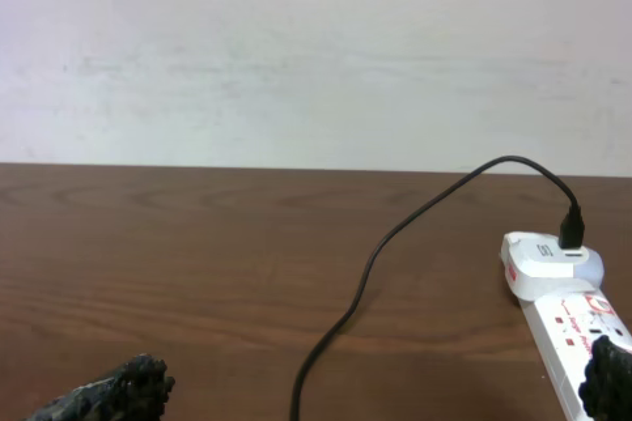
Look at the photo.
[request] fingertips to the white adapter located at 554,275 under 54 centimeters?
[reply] Yes.
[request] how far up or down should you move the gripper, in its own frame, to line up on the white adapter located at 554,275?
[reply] Down: 9.3 centimeters.
